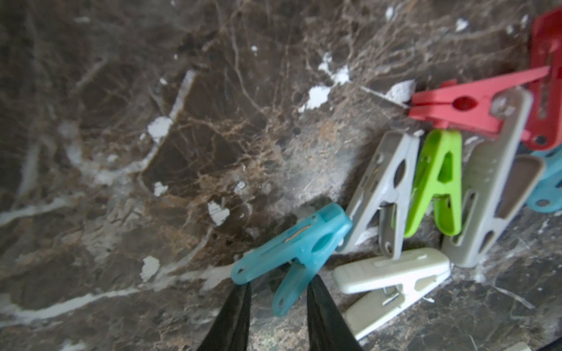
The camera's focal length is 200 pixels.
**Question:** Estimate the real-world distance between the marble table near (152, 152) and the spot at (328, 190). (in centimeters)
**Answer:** 7.6 centimeters

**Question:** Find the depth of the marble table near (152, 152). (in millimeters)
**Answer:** 77 millimeters

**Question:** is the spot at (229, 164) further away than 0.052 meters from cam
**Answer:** yep

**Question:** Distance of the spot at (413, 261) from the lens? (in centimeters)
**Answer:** 9.7 centimeters

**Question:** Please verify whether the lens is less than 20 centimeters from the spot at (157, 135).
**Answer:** yep

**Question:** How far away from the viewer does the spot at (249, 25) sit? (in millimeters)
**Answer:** 72 millimeters

